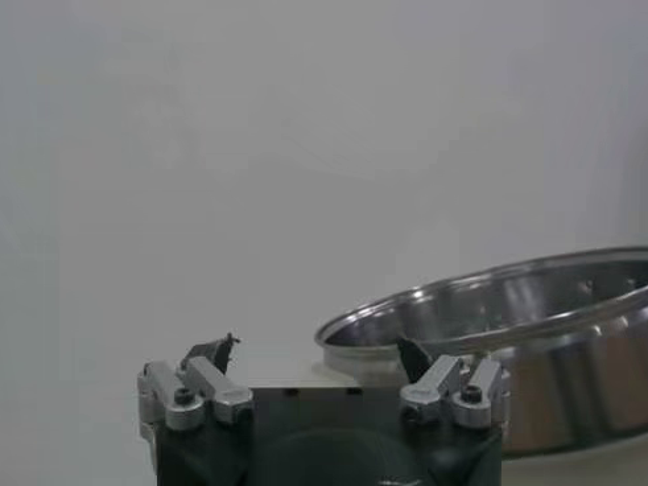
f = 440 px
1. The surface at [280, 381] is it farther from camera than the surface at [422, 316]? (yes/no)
Yes
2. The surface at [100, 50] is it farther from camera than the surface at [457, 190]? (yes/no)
No
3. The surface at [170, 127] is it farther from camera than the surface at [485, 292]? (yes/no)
Yes
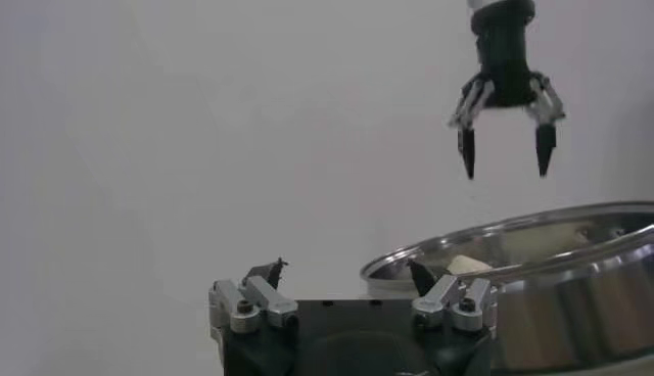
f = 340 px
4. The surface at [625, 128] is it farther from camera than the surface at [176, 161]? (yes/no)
Yes
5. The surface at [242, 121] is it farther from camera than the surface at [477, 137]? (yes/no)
No
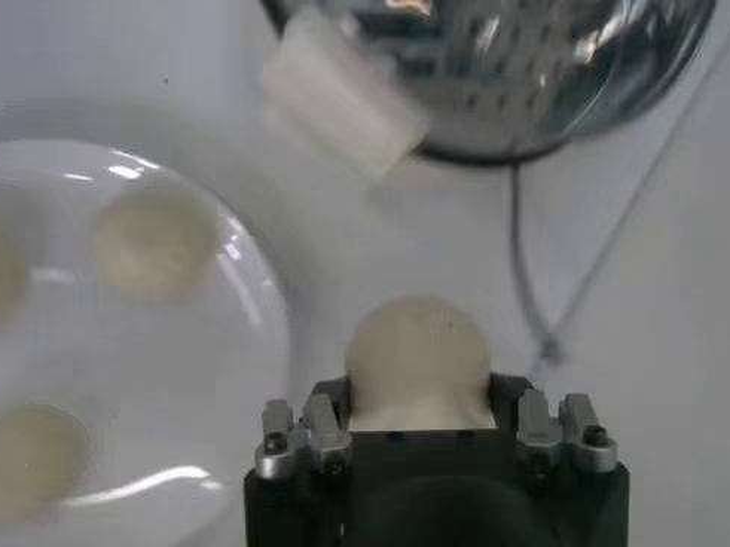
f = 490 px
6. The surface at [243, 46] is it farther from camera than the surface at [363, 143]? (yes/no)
Yes
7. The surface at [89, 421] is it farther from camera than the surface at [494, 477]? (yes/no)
Yes
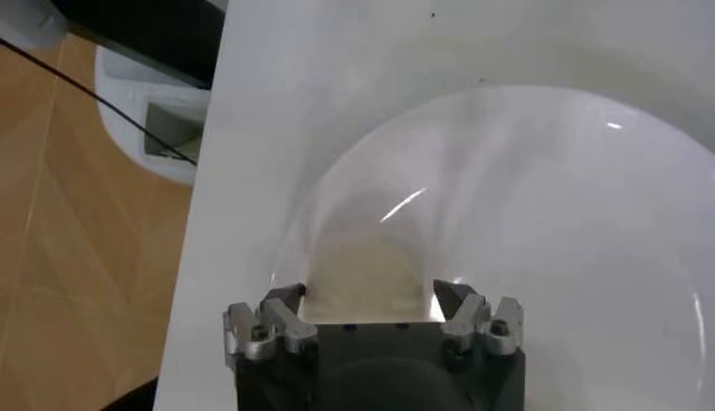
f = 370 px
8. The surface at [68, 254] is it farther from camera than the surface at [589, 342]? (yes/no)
Yes
